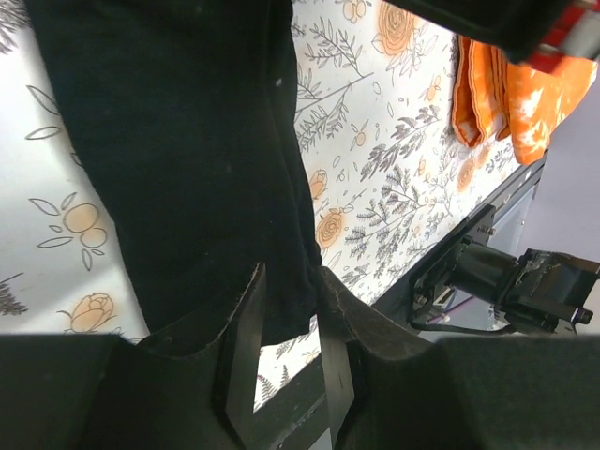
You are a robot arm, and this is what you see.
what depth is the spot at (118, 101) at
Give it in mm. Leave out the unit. 125
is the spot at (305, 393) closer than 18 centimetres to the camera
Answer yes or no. No
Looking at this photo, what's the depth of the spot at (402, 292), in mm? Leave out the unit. 390
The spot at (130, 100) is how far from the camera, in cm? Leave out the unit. 12.7
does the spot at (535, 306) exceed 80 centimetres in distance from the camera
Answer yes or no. No
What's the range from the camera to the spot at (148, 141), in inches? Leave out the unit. 5.3
